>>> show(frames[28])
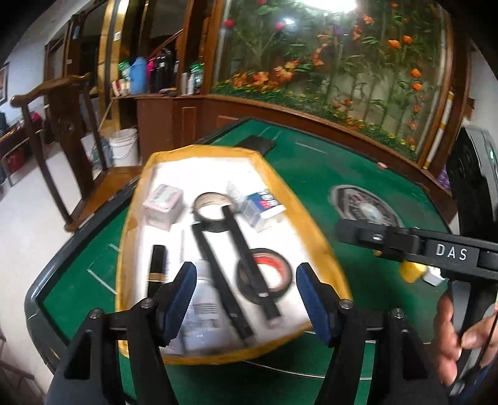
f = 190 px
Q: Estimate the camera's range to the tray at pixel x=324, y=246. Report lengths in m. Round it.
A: About 0.18 m
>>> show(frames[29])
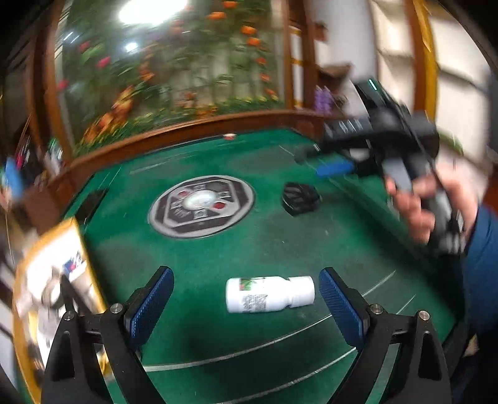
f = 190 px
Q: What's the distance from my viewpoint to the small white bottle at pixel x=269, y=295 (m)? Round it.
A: About 0.16 m
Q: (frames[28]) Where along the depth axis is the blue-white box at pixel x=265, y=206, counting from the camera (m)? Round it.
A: About 0.22 m
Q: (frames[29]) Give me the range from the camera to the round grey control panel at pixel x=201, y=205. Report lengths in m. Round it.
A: About 0.33 m
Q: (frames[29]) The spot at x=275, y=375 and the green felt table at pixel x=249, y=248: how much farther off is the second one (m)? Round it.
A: About 0.12 m
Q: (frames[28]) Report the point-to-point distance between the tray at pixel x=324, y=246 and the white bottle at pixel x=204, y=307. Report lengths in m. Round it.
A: About 0.13 m
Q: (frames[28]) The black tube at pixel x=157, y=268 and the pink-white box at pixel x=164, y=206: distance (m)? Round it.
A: About 0.07 m
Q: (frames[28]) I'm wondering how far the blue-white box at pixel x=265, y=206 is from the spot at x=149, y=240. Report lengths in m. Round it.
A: About 0.14 m
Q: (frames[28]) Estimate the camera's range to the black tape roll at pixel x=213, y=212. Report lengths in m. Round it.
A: About 0.25 m
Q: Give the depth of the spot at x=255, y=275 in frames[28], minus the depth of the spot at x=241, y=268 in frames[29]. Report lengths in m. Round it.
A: -0.05 m
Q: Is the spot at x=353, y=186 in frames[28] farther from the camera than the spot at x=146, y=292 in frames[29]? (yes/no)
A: Yes
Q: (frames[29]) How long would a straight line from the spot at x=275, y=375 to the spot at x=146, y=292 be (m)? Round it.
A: About 0.13 m
